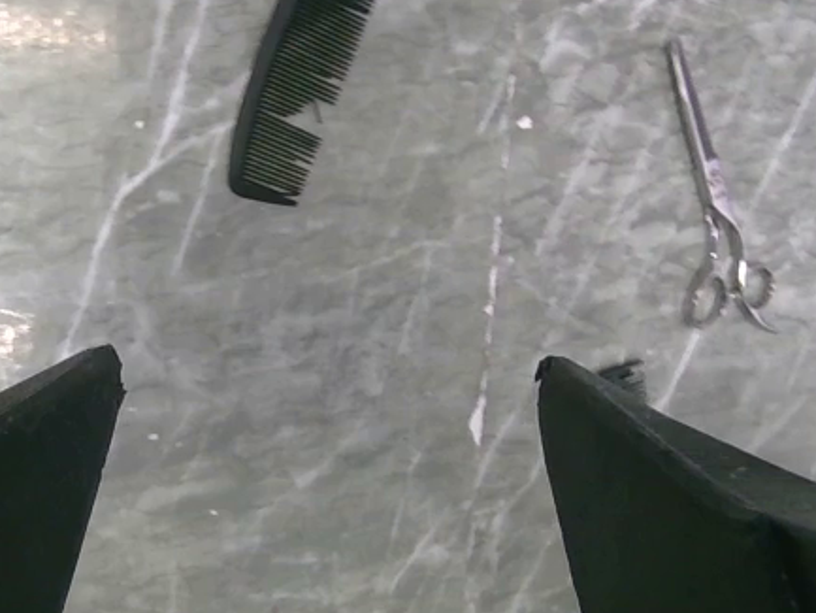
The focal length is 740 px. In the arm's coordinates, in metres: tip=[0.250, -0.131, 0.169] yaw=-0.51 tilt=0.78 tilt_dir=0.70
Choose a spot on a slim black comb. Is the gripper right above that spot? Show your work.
Slim black comb: at (326, 0)
Spot straight below the gripper: (212, 263)
Offset right in the picture ≈ 0.045 m
Offset up in the picture ≈ 0.104 m
Picture right, in the arm's axes = (cos(yaw), sin(yaw)) = (cos(-0.51), sin(-0.51)) = (0.873, -0.488)
Picture up, in the arm's axes = (-sin(yaw), cos(yaw)) = (0.488, 0.873)
Move = offset right × picture right + offset up × picture up = 0.045 × (0.873, -0.488) + 0.104 × (0.488, 0.873) = (0.090, 0.069) m
Goal = tip + move = (0.250, -0.131) + (0.090, 0.069) = (0.340, -0.062) m
Length of the move = √(0.090² + 0.069²) = 0.113 m
Lined up (within 0.02 m)? 0.113 ≥ 0.02, so no
